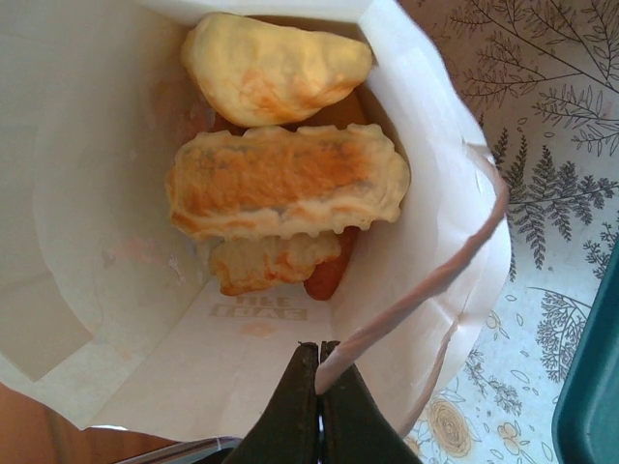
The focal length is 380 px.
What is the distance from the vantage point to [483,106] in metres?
0.214

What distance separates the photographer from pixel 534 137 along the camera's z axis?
189mm

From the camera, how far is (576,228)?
175mm

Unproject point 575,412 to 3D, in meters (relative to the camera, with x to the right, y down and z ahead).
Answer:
(0.125, 0.083, 0.175)

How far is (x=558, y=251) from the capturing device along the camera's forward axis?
18.3 cm

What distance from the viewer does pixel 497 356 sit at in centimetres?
22.0

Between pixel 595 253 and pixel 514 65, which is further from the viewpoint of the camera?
pixel 514 65

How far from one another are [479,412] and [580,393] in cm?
7.7

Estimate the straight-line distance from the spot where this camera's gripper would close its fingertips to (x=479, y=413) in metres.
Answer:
0.192

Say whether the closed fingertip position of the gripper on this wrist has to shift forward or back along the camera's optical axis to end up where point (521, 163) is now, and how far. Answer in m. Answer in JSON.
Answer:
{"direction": "forward", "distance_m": 0.101}

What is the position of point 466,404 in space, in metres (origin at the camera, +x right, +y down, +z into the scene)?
(0.102, 0.111, 0.245)

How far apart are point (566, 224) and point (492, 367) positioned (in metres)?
0.097

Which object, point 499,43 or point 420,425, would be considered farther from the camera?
point 420,425

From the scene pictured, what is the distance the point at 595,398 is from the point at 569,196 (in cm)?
9.3

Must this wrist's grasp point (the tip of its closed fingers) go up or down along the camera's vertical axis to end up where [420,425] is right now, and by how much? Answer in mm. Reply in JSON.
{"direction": "down", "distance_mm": 115}

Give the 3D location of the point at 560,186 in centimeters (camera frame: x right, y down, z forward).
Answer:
(12.0, -2.4, 18.0)

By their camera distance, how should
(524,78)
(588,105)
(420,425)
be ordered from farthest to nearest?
(420,425), (524,78), (588,105)

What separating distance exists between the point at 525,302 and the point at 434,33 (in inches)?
6.89

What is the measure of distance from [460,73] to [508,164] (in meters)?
0.066

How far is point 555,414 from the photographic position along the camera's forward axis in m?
0.178

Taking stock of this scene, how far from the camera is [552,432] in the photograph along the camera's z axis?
0.180 m

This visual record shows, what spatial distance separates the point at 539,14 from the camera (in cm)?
18.2

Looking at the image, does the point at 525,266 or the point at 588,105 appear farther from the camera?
the point at 525,266

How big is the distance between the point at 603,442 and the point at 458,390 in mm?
88

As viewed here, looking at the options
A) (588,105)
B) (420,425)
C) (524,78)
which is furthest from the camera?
(420,425)

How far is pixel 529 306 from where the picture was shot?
0.199 meters

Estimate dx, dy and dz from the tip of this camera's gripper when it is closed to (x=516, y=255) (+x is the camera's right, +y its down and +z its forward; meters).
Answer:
(0.110, -0.021, 0.108)
